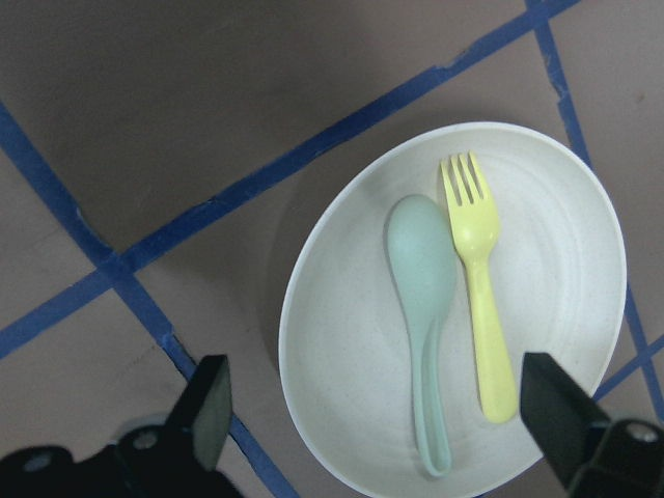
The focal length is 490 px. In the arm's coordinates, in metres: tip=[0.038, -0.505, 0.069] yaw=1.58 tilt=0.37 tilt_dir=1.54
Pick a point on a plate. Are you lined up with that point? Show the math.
Plate: at (558, 274)
Spot straight below the gripper: (308, 295)
Offset right in the image ≈ 0.151 m
Offset up in the image ≈ -0.007 m (measured in the arm's xy plane; from this camera angle, the point appears above the landing spot)
Image right, in the arm's axes = (cos(yaw), sin(yaw)) = (cos(1.58), sin(1.58)) = (-0.009, 1.000)
Image up, in the arm's axes = (-sin(yaw), cos(yaw)) = (-1.000, -0.009)
Move = offset right × image right + offset up × image up = 0.151 × (-0.009, 1.000) + (-0.007) × (-1.000, -0.009) = (0.006, 0.151) m
Target = tip + move = (0.038, -0.505) + (0.006, 0.151) = (0.044, -0.354) m
Length of the move = √(0.006² + 0.151²) = 0.151 m
Lined up (within 0.02 m)? 0.151 ≥ 0.02, so no
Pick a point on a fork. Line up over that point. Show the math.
Fork: at (471, 204)
Spot straight below the gripper: (308, 295)
Offset right in the image ≈ 0.080 m
Offset up in the image ≈ 0.039 m
Image right, in the arm's axes = (cos(yaw), sin(yaw)) = (cos(1.58), sin(1.58)) = (-0.009, 1.000)
Image up, in the arm's axes = (-sin(yaw), cos(yaw)) = (-1.000, -0.009)
Move = offset right × image right + offset up × image up = 0.080 × (-0.009, 1.000) + 0.039 × (-1.000, -0.009) = (-0.040, 0.080) m
Target = tip + move = (0.038, -0.505) + (-0.040, 0.080) = (-0.002, -0.425) m
Length of the move = √((-0.040)² + 0.080²) = 0.089 m
Already lined up (within 0.02 m)? 0.089 ≥ 0.02, so no
